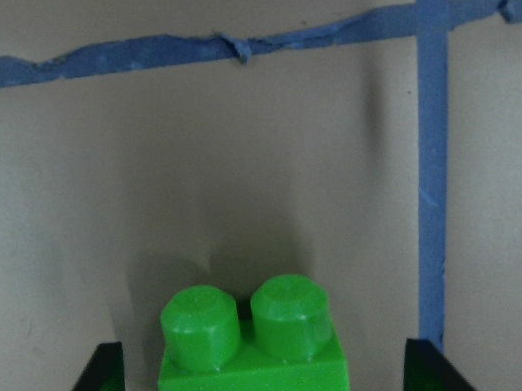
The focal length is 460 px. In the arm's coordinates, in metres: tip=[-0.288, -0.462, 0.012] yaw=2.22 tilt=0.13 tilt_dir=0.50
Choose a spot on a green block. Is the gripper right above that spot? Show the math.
Green block: at (275, 368)
Where the gripper would land: (261, 351)
Gap right in the picture ≈ 0.004 m
Gap up in the picture ≈ 0.002 m
Picture right, in the arm's axes = (cos(yaw), sin(yaw)) = (cos(2.22), sin(2.22)) = (-0.605, 0.797)
Picture up, in the arm's axes = (-sin(yaw), cos(yaw)) = (-0.797, -0.605)
Move = gap right × picture right + gap up × picture up = 0.004 × (-0.605, 0.797) + 0.002 × (-0.797, -0.605) = (-0.004, 0.002) m
New position = tip + move = (-0.288, -0.462) + (-0.004, 0.002) = (-0.292, -0.460) m
Distance to move = √((-0.004)² + 0.002²) = 0.004 m
Lined up (within 0.02 m)? 0.004 < 0.02, so yes
